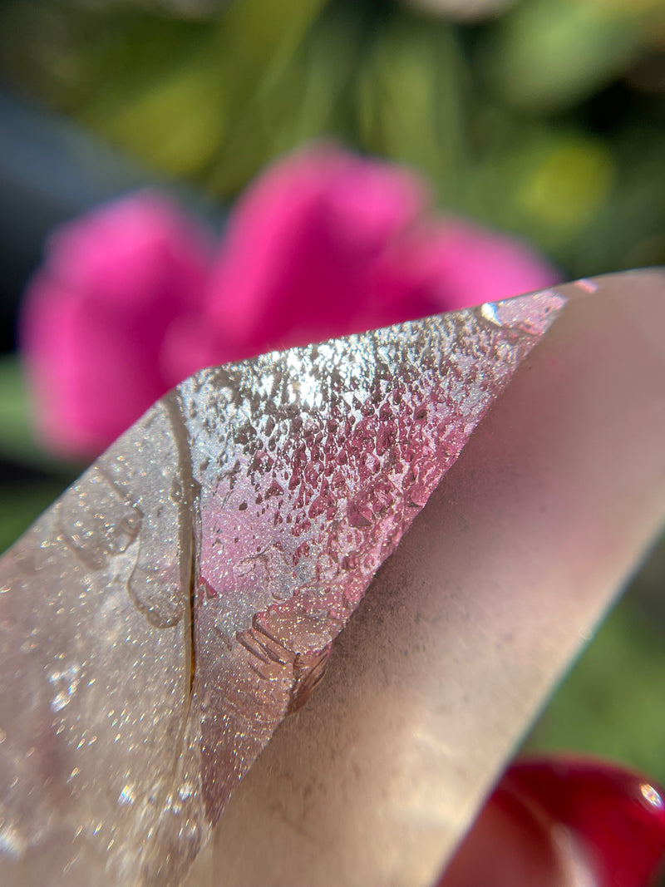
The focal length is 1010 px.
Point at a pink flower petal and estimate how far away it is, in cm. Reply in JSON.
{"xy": [108, 317], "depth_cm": 12.0}
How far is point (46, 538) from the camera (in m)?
0.074
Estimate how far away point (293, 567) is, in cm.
7.0
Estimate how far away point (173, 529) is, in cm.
7.2
